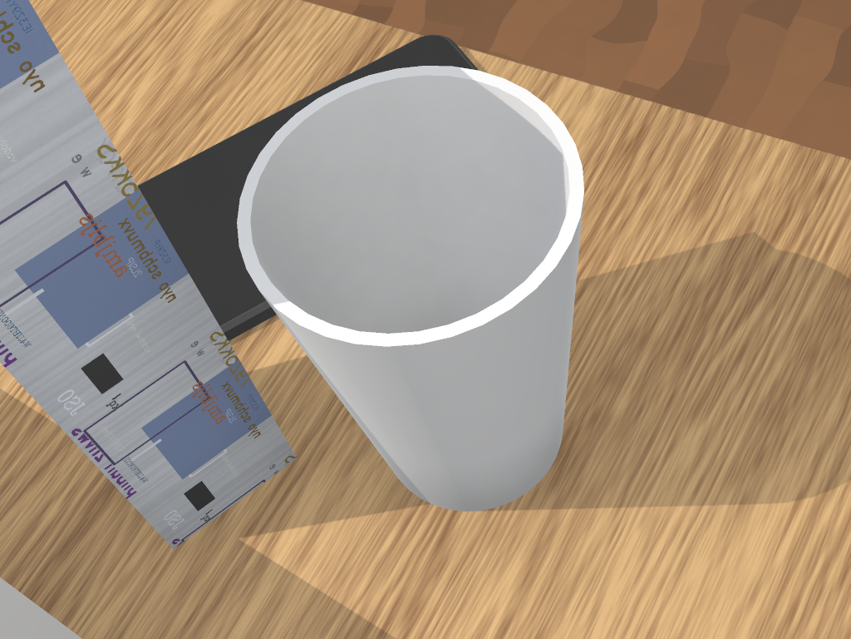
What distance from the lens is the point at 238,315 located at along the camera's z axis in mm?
367

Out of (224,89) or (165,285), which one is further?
(224,89)

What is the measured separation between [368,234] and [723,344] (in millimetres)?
113

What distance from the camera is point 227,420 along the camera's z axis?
1.019 feet

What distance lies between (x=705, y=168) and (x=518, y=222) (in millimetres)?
110

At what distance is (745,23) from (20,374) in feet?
3.964

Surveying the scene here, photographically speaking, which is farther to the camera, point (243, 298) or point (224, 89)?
point (224, 89)

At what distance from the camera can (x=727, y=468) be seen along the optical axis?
12.69 inches

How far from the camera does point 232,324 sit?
366 millimetres

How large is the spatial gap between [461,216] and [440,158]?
0.069 ft

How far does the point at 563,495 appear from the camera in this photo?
326 mm

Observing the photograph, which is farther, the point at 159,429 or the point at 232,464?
the point at 232,464

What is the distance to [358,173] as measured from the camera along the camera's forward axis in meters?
0.287

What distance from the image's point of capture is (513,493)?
322 mm

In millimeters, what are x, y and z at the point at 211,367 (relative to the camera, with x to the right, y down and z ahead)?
(-53, 12, 291)

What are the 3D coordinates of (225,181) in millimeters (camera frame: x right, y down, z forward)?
(-68, -47, 397)

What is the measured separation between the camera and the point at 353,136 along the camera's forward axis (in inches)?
10.97

